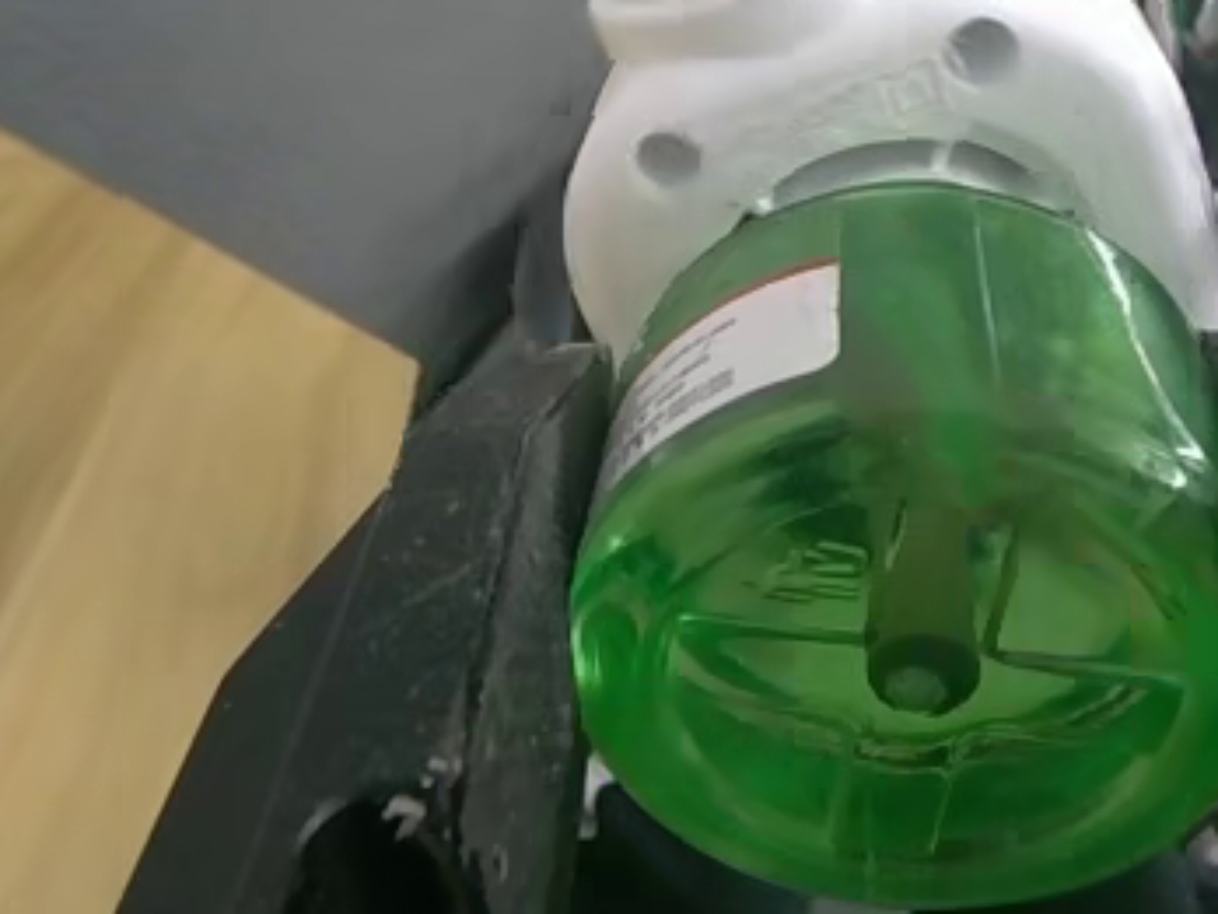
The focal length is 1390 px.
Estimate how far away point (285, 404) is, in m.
0.513
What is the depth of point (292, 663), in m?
0.064
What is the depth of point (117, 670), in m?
0.374
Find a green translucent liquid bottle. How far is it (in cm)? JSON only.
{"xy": [929, 625], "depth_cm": 8.0}
